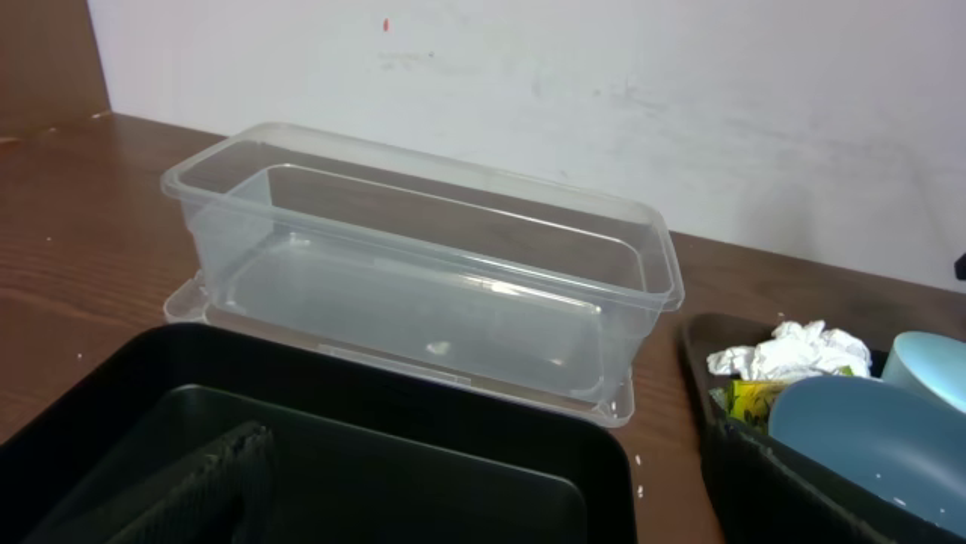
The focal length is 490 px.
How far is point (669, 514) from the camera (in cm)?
27.7
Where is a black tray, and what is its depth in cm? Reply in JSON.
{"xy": [417, 461], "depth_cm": 27.6}
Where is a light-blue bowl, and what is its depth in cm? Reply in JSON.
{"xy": [856, 423], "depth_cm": 32.1}
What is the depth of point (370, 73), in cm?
56.2
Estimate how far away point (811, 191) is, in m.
0.569
